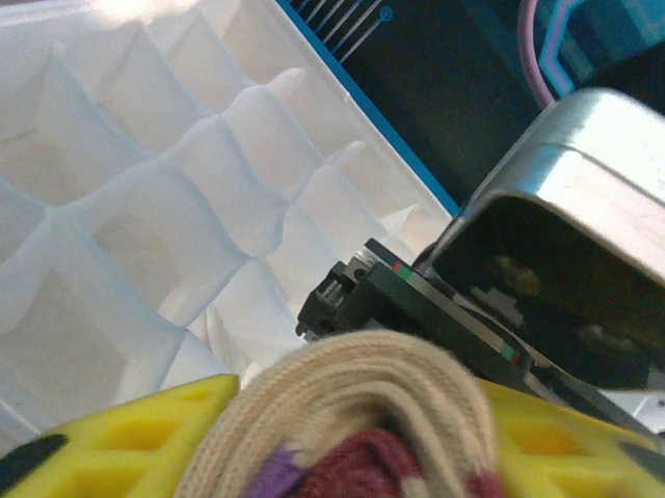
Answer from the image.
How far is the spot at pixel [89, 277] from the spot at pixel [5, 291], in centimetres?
4.4 centimetres
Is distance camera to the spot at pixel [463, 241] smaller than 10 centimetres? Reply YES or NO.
YES
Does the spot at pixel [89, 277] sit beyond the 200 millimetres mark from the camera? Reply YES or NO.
YES
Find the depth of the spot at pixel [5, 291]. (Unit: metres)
0.236 metres
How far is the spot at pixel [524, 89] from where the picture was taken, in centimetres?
52.8 centimetres
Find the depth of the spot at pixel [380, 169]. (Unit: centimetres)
38.4 centimetres
